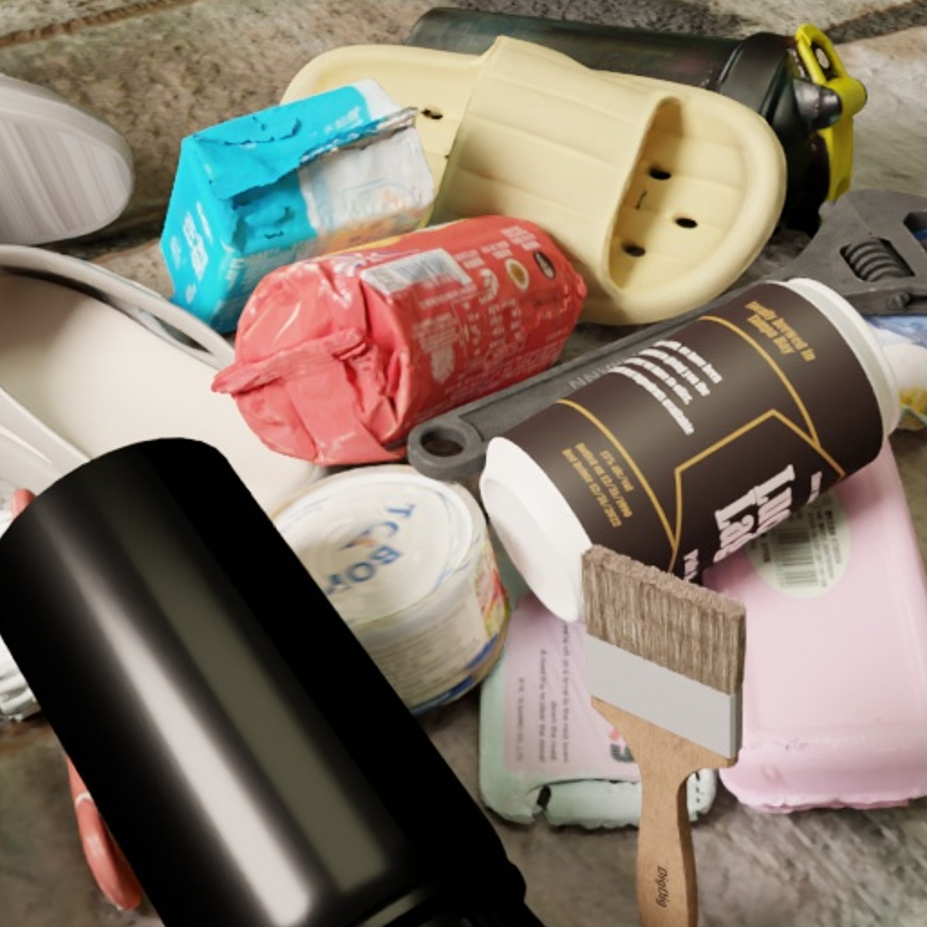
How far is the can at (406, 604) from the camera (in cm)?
55.8
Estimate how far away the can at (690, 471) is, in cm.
54.9
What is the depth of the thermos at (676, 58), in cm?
79.7
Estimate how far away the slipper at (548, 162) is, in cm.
73.5
